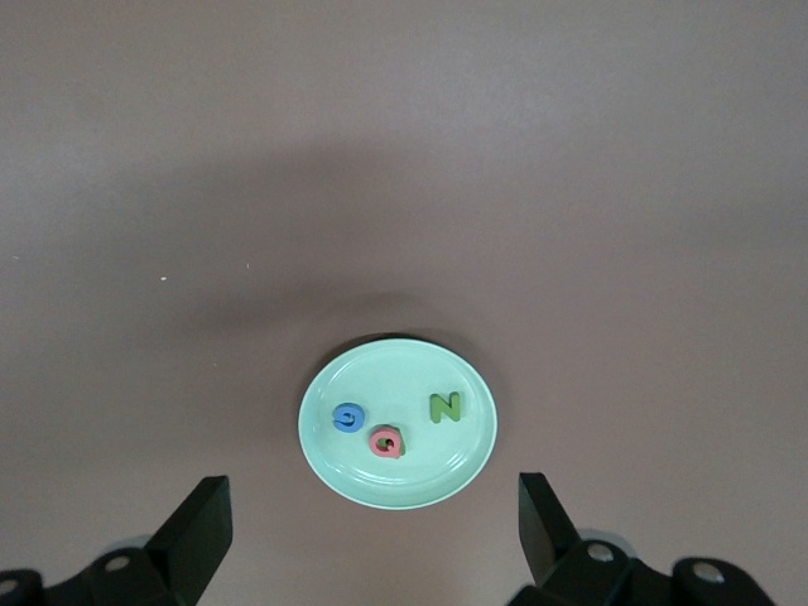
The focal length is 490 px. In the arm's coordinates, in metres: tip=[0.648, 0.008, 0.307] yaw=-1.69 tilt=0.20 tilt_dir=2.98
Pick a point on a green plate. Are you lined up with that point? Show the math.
Green plate: pixel (408, 384)
Where the gripper would land: (394, 264)
Offset right in the image ≈ 0.012 m
Offset up in the image ≈ -0.125 m
Image right, in the arm's axes = (cos(yaw), sin(yaw)) = (cos(-1.69), sin(-1.69)) = (-0.119, -0.993)
Image up, in the arm's axes = (-sin(yaw), cos(yaw)) = (0.993, -0.119)
Move = offset right × image right + offset up × image up = 0.012 × (-0.119, -0.993) + (-0.125) × (0.993, -0.119) = (-0.126, 0.003) m
Goal = tip + move = (0.648, 0.008) + (-0.126, 0.003) = (0.522, 0.011) m
Distance to move = √((-0.126)² + 0.003²) = 0.126 m
Lined up (within 0.02 m)? 0.126 ≥ 0.02, so no
